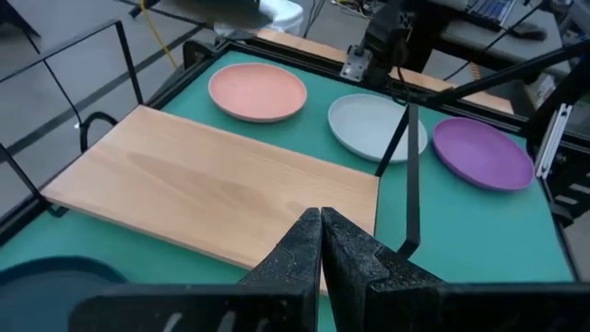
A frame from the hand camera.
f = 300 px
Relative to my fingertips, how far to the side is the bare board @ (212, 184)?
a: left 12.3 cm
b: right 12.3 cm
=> a: left 12.3 cm
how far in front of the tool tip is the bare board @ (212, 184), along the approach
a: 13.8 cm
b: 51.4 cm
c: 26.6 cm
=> c: 26.6 cm
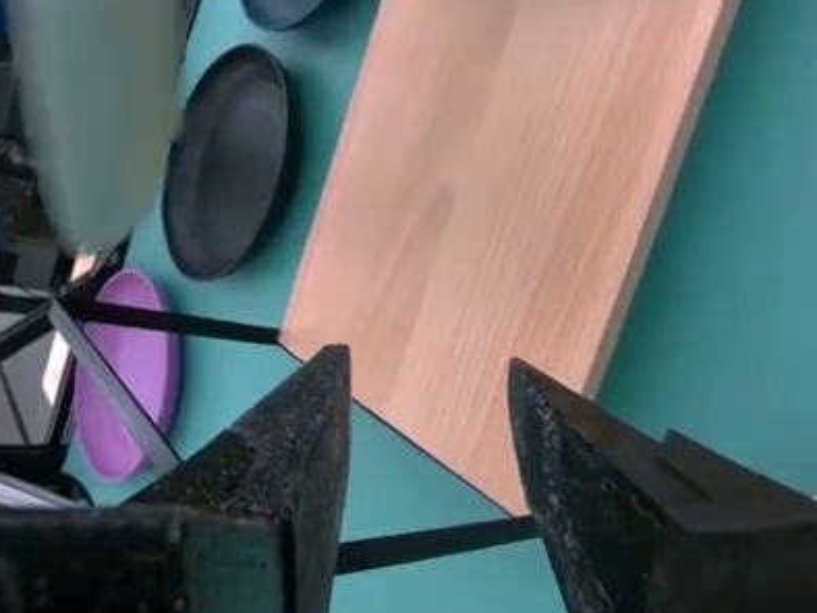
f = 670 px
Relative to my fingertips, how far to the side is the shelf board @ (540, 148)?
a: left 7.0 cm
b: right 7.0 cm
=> b: right 7.0 cm
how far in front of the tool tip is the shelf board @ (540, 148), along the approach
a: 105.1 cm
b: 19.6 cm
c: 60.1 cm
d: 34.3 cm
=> b: 19.6 cm
